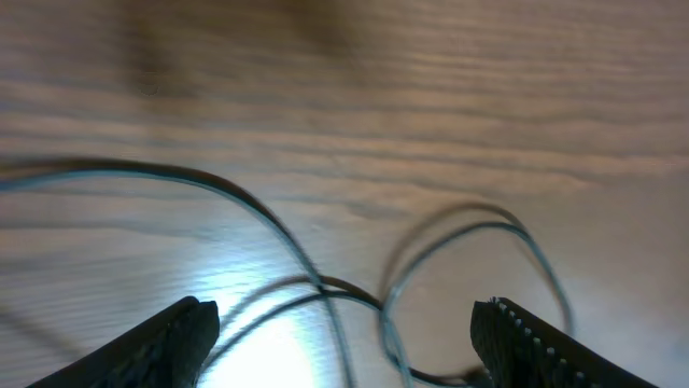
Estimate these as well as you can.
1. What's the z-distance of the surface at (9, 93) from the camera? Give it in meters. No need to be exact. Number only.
0.14
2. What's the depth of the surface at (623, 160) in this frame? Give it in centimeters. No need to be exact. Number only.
27
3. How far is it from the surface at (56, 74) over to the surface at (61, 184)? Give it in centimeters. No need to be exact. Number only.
5
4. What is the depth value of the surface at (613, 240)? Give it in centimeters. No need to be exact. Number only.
29
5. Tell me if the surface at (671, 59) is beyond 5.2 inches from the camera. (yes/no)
Yes.
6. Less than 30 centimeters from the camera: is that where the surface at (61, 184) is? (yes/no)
Yes.
